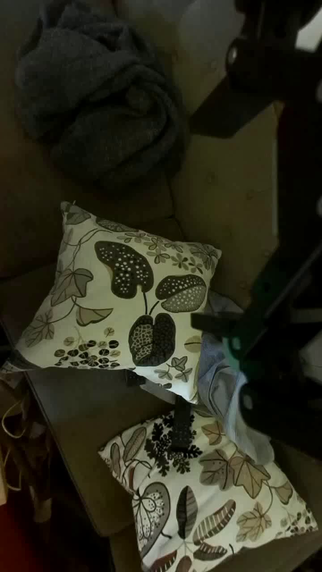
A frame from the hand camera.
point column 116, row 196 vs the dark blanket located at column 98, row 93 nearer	The dark blanket located at column 98, row 93
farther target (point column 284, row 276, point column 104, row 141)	Point column 104, row 141
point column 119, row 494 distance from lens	95.7 centimetres
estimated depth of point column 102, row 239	75.2 centimetres
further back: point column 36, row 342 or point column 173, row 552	Point column 173, row 552
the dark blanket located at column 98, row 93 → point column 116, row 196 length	25.2 centimetres
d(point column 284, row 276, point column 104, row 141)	77.8 centimetres
